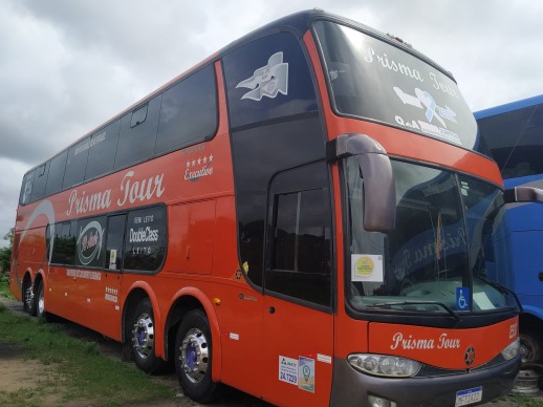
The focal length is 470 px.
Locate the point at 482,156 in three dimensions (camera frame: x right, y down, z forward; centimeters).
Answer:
(233, -51, 510)

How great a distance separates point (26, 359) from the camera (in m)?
7.71

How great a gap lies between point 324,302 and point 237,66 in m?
3.09

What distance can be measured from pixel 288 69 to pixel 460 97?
2.41 m

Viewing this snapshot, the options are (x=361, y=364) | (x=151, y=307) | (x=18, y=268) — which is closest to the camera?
(x=361, y=364)

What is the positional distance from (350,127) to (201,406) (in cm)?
352

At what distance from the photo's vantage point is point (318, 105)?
4219 mm

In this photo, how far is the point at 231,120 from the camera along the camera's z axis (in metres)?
5.41

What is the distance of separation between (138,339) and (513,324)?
505 centimetres

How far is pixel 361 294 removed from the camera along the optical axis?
365 cm

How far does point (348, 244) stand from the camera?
12.2ft

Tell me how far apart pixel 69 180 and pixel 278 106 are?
7.62 metres

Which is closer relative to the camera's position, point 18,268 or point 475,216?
point 475,216

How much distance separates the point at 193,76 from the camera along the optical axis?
654 cm

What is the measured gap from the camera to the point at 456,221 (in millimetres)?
4224

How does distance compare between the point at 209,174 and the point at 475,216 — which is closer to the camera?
the point at 475,216

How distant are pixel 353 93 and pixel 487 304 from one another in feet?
7.59

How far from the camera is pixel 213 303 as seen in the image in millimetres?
5254

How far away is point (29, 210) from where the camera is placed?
543 inches

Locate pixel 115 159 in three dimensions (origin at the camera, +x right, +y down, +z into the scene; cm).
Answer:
(-275, -77, 845)

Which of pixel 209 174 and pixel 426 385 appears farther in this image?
pixel 209 174

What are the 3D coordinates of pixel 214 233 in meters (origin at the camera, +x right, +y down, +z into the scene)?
(-0.65, 0.34, 5.41)

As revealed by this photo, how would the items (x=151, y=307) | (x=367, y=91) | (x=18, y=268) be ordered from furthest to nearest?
(x=18, y=268) > (x=151, y=307) > (x=367, y=91)
